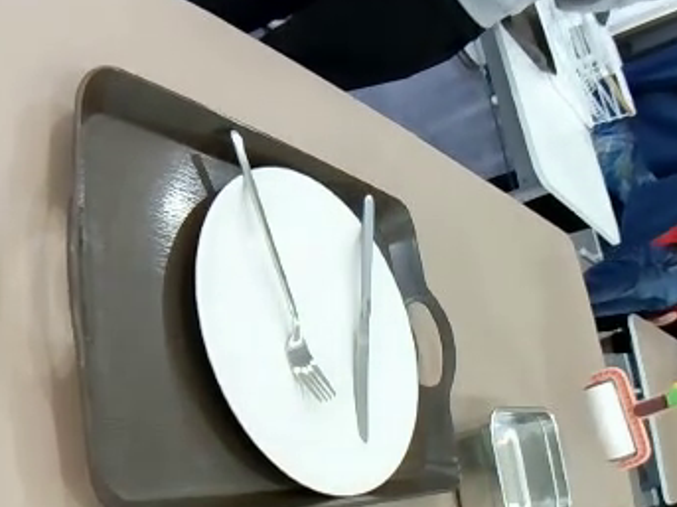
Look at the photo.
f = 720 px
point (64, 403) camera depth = 14.4 in
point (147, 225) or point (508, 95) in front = Point (147, 225)
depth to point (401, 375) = 24.1 in
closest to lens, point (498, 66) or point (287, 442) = Point (287, 442)
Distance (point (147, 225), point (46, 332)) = 4.4 in
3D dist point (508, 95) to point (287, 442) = 42.7 in
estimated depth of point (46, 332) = 14.6 in
